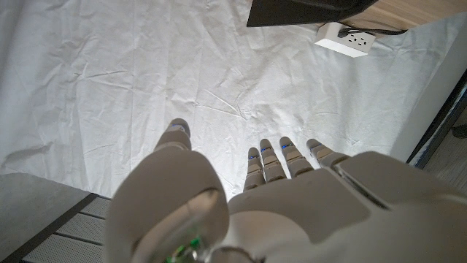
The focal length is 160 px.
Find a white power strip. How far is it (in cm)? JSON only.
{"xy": [346, 40], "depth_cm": 46.1}
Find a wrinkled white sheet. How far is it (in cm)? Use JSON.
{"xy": [146, 80], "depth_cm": 58.0}
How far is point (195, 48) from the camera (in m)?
0.544
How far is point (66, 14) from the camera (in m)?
0.517
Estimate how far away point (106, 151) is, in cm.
66.7
